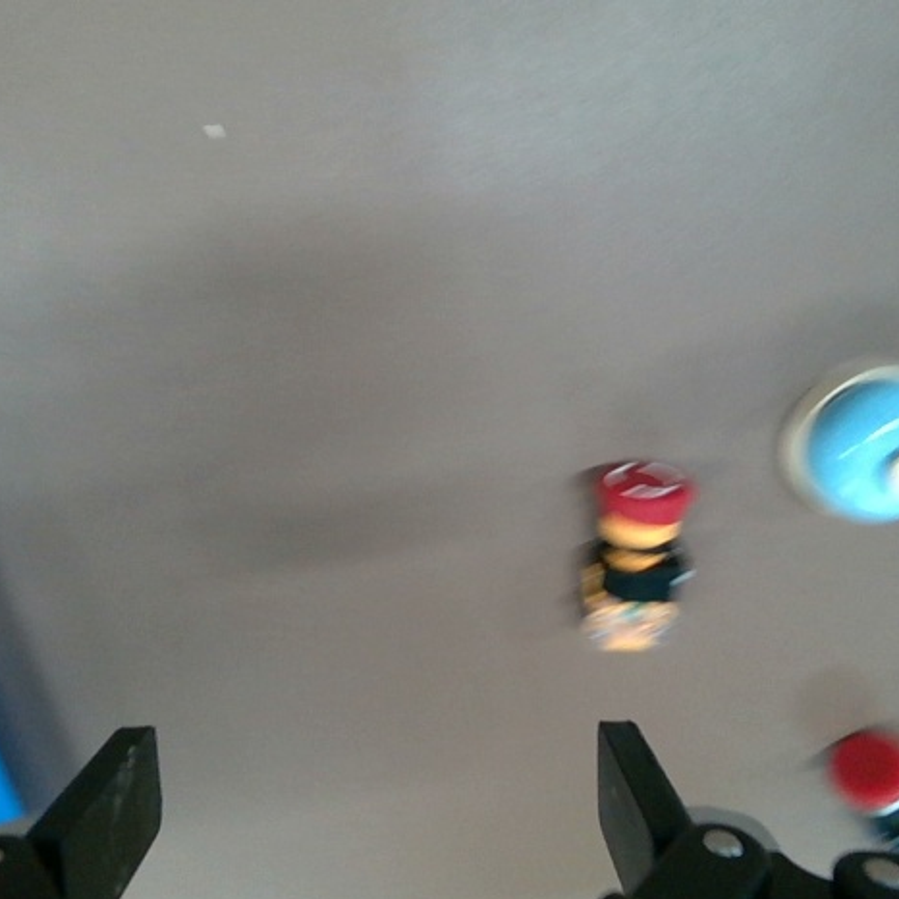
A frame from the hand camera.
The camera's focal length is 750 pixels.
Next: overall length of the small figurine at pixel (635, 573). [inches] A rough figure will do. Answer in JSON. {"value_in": 3}
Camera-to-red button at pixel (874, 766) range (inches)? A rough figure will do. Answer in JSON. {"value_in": 14}
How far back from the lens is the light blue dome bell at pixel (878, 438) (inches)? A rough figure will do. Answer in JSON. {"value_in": 11}
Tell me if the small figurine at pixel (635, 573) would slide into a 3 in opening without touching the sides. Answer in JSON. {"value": true}
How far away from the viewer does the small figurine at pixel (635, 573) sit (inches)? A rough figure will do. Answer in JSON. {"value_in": 12}
